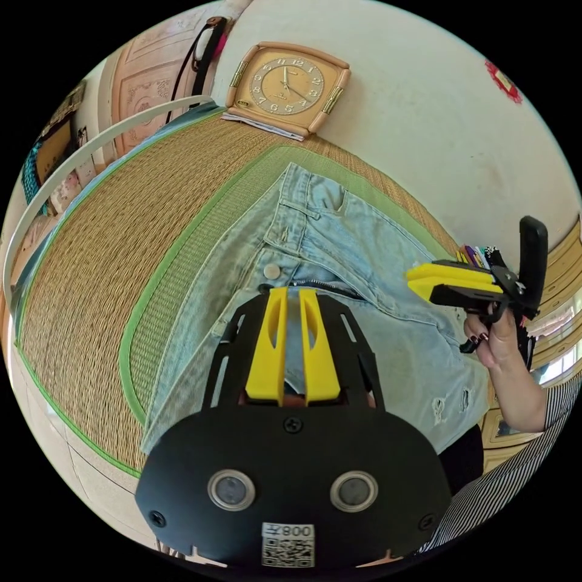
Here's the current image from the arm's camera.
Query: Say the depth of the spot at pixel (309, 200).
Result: 29.7 centimeters
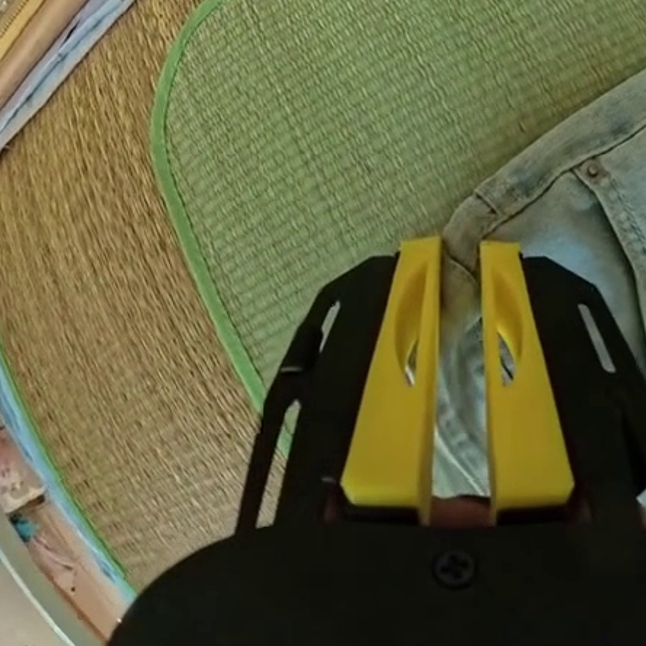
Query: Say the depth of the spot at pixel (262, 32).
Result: 22.7 centimeters
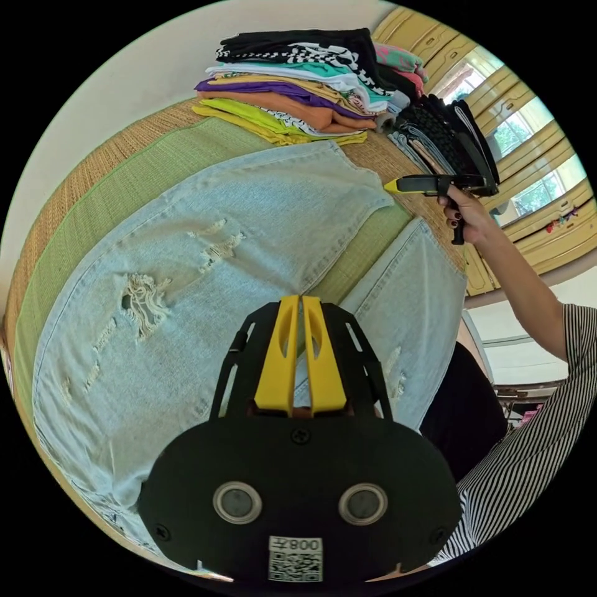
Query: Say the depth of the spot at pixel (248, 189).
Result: 24.4 centimeters
